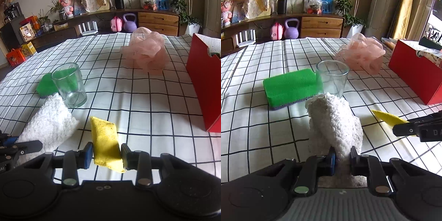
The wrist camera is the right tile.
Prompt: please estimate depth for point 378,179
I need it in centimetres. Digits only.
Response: 6.1

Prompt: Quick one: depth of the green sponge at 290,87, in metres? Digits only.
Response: 0.233

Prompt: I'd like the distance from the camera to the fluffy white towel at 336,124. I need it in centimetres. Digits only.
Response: 12.7

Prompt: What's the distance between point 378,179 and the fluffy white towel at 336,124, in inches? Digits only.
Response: 2.8

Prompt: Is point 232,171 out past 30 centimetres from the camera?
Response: no

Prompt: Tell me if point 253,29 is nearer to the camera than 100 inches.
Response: yes

